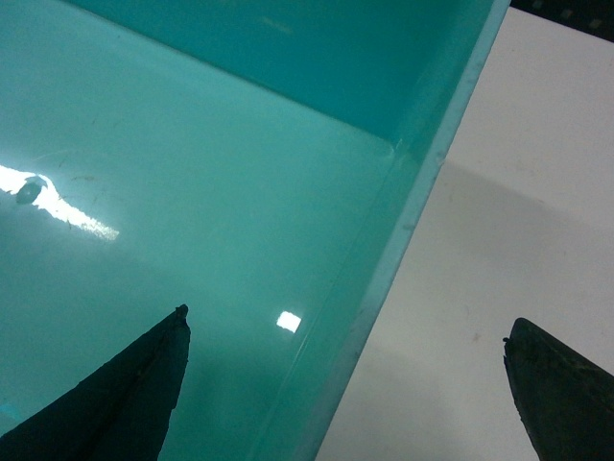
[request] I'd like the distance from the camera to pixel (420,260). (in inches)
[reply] 7.0 inches
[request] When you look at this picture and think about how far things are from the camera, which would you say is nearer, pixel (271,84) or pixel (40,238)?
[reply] pixel (40,238)
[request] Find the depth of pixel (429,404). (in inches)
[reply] 6.2 inches
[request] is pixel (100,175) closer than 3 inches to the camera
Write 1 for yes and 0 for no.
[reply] 0
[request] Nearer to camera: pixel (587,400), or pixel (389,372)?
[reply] pixel (587,400)
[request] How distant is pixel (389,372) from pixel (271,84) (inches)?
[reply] 6.0 inches
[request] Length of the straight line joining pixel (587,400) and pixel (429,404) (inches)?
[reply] 3.6 inches
